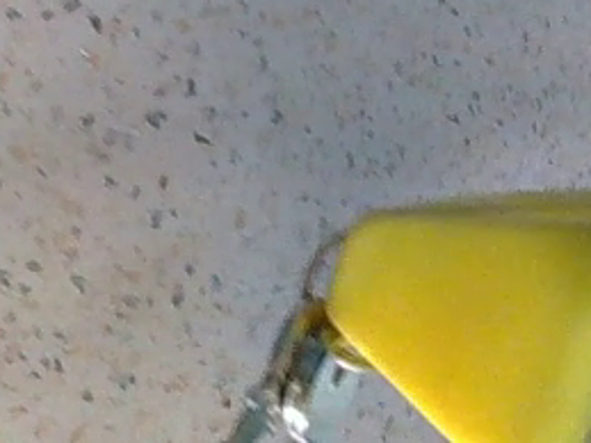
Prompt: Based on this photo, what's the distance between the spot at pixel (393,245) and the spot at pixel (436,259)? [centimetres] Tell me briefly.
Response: ~0.6 cm

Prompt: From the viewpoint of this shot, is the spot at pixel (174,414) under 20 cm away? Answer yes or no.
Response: yes

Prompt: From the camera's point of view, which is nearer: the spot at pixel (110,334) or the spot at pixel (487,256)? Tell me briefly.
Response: The spot at pixel (487,256), it seems.

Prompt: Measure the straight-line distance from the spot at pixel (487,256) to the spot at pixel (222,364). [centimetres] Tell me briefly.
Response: The distance is about 8.6 cm.

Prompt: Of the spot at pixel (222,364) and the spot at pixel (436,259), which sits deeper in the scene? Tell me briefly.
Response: The spot at pixel (222,364) sits farther back.

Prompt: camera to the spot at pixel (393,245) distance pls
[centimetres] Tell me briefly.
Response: 11.5 cm or so.

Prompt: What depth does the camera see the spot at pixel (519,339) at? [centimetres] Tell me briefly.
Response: It's 10.3 cm away.

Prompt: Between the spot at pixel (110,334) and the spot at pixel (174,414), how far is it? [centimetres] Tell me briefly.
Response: It comes to 2.4 cm.

